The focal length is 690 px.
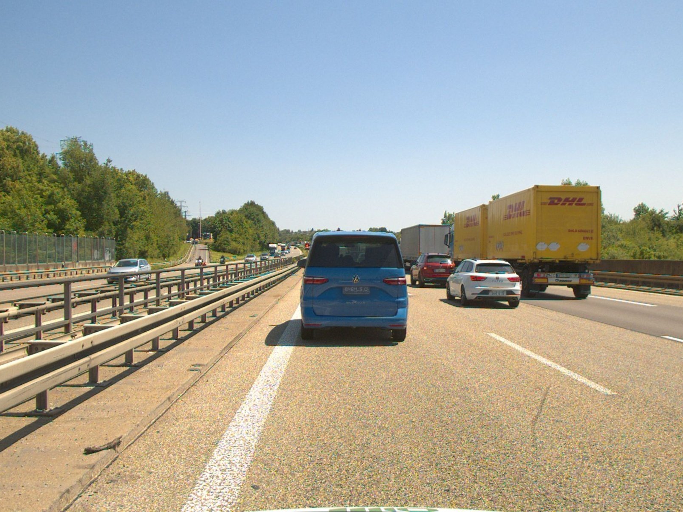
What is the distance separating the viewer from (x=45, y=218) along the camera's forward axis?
69.7 metres

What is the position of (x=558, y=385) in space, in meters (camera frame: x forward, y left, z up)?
(8.08, -2.55, -1.45)

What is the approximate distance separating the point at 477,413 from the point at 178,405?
291 centimetres

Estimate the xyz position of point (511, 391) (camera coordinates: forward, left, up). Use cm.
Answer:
(781, -193, -146)

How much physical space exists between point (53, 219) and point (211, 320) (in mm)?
62038

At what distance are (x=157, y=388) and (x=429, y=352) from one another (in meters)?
4.86

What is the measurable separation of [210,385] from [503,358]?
14.7 feet

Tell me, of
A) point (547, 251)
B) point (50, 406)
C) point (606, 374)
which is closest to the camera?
point (50, 406)

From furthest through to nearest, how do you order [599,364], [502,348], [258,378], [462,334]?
[462,334], [502,348], [599,364], [258,378]

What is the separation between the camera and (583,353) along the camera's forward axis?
428 inches

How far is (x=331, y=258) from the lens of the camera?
1155 cm

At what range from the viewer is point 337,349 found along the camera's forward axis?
1092cm

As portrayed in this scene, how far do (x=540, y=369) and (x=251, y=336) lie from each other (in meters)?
5.38

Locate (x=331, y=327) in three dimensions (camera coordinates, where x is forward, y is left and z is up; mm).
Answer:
(11390, 169, -1126)

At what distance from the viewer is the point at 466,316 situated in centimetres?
1709

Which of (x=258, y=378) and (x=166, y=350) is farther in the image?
(x=166, y=350)

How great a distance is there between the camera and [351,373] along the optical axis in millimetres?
8684

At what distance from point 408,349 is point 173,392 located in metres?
4.84

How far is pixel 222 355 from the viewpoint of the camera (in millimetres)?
10183

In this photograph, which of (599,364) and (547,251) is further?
(547,251)

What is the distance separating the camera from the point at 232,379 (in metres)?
8.30

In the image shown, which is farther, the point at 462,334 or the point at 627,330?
the point at 627,330

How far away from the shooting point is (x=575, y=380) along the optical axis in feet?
27.6
